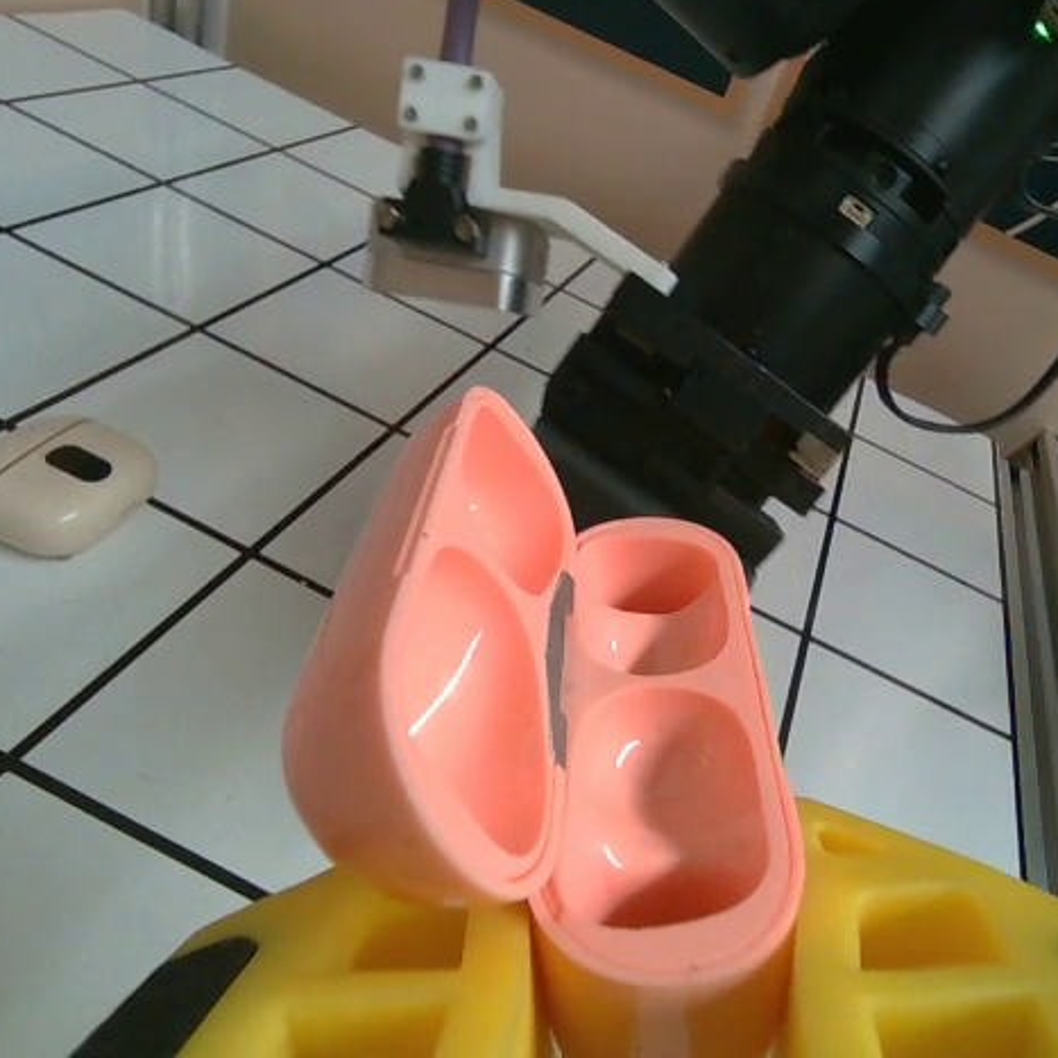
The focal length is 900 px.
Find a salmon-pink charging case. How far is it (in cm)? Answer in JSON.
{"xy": [531, 719], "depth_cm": 7.4}
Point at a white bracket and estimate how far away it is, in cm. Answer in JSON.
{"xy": [449, 100], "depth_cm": 19.9}
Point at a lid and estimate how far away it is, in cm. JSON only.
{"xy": [424, 775], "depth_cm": 5.6}
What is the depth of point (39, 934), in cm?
20.5
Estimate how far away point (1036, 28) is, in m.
0.194
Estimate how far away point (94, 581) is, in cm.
28.0
